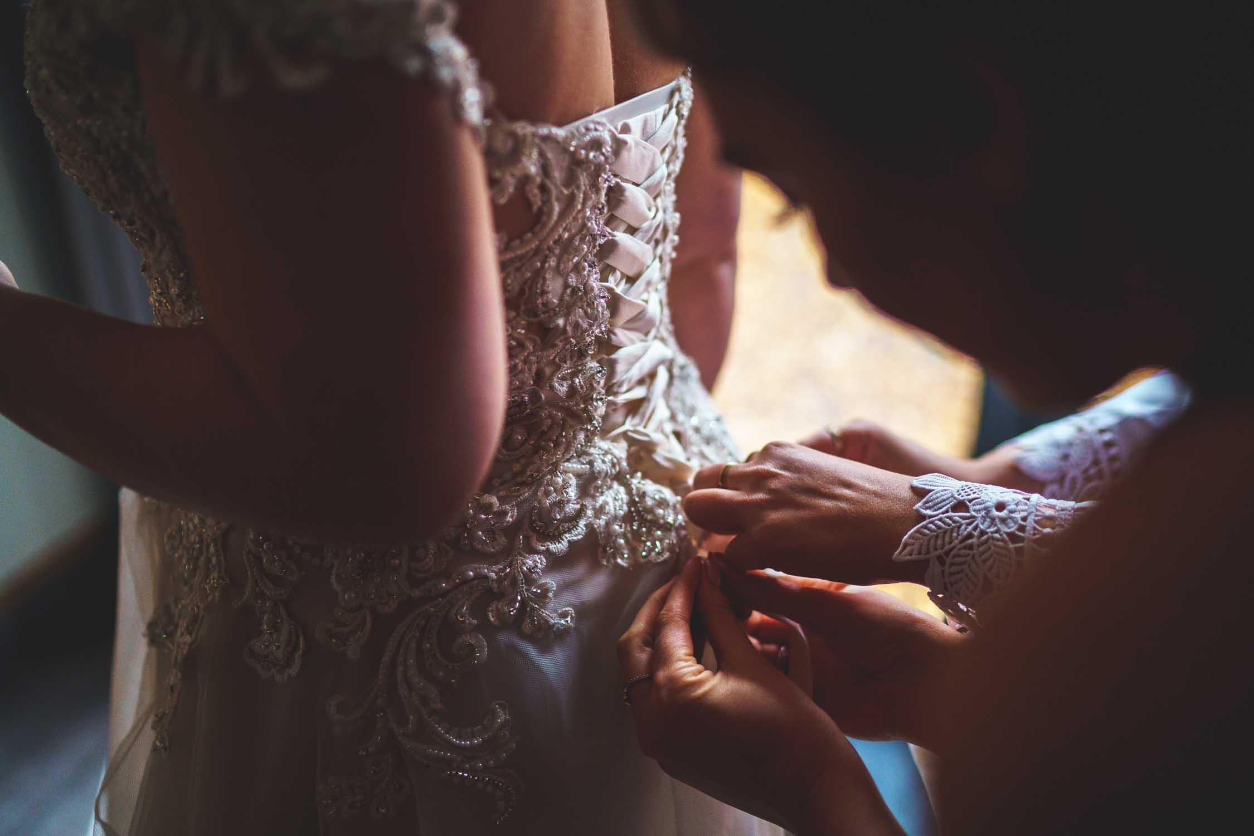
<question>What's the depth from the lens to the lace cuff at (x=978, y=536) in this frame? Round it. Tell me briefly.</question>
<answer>Close to 22 inches.</answer>
